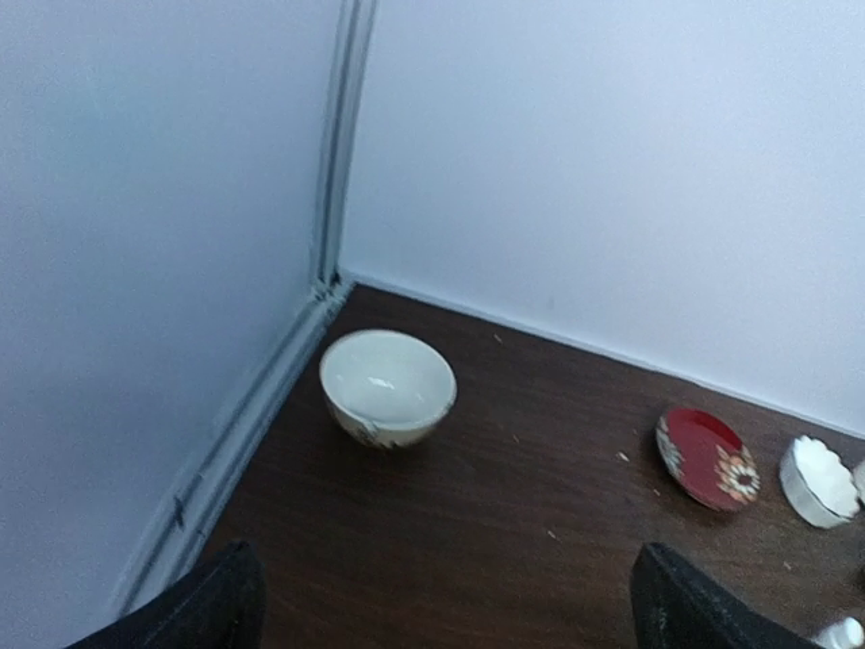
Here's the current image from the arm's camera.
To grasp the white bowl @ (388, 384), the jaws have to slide left.
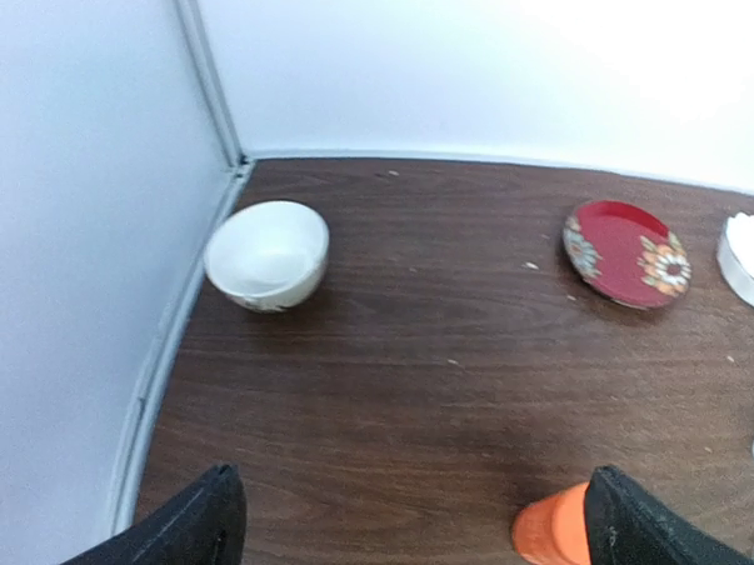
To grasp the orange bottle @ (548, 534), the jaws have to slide right.
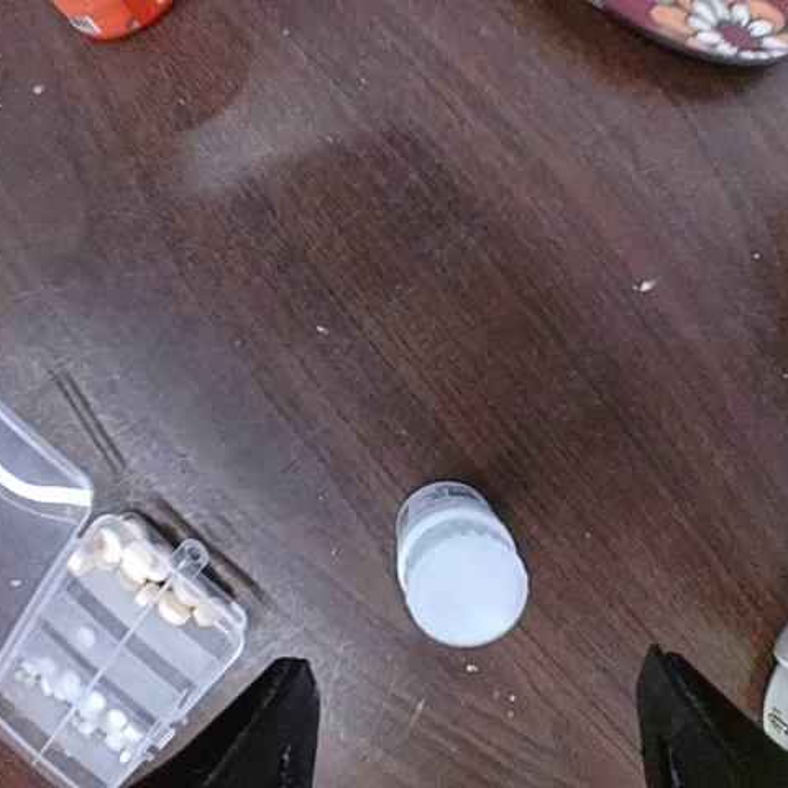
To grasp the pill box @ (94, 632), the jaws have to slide left.
